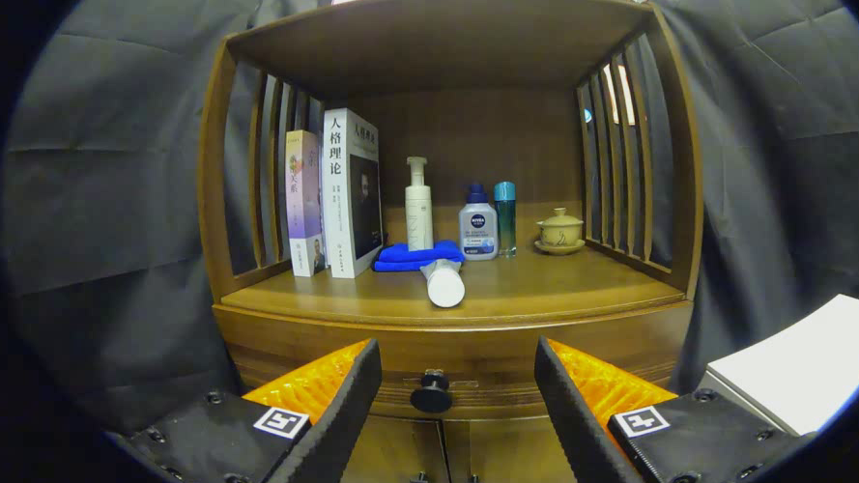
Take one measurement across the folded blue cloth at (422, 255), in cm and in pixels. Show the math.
Actual span ~ 13.4 cm
Edge pixels: (374, 259), (463, 253)
Span in pixels = sqrt((463 - 374)**2 + (259 - 253)**2) = 89 px
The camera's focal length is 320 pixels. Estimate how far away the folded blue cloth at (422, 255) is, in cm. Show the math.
Depth = focal length * actual span / span in pixels = 320 * 13.4 / 89 = 48.2 cm
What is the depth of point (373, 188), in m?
0.526
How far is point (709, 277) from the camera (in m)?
0.790
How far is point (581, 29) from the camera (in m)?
0.336
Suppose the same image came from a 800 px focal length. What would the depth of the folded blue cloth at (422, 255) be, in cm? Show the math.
Depth = focal length * actual span / span in pixels = 800 * 13.4 / 89 = 120.4 cm
